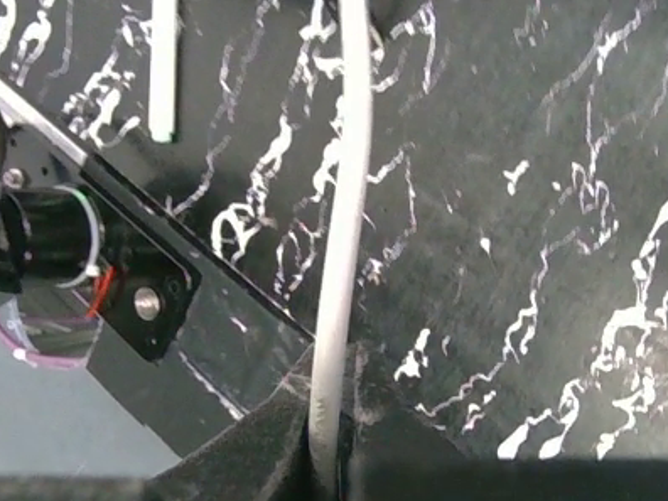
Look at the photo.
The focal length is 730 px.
* **camera proximity the surface at column 334, row 76 vs the surface at column 125, row 73:** surface at column 334, row 76
* **the surface at column 430, row 324 vs the surface at column 90, row 140 closest:** surface at column 430, row 324
* **farther object (the surface at column 333, row 171 | the surface at column 22, row 287):** surface at column 22, row 287
* **sensor-to-surface at column 430, row 272 distance (m):** 0.36
* **dist the surface at column 90, row 140 to the surface at column 430, row 272 (m):** 0.26
* **line length the surface at column 125, row 73 to the surface at column 334, row 76 (m):** 0.16
